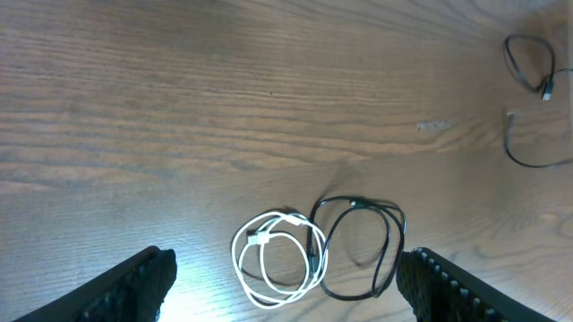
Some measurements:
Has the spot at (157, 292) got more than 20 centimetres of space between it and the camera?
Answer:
No
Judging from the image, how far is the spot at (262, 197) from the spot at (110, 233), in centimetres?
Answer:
Roughly 16.2 centimetres.
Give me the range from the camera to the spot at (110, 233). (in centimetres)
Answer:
Its depth is about 28.3 centimetres.
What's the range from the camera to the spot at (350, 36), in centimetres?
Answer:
41.1 centimetres.
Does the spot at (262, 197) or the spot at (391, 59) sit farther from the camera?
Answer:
The farther one is the spot at (391, 59).
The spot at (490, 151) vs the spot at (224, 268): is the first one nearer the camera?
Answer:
No
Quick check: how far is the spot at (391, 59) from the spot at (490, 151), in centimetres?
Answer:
My estimate is 29.4 centimetres.
